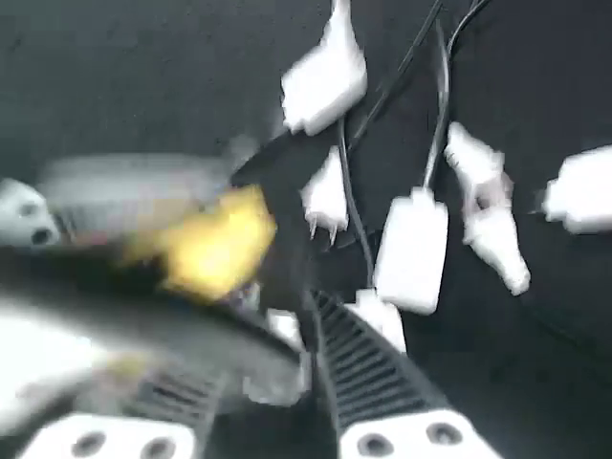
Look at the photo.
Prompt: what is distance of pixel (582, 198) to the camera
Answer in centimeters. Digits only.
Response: 21.4

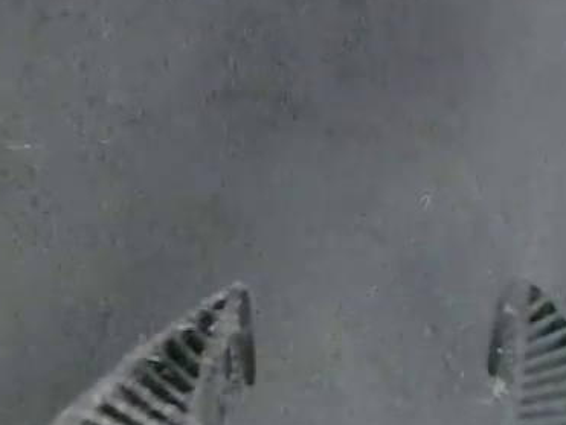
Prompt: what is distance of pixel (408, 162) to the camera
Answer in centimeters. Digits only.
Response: 19.2

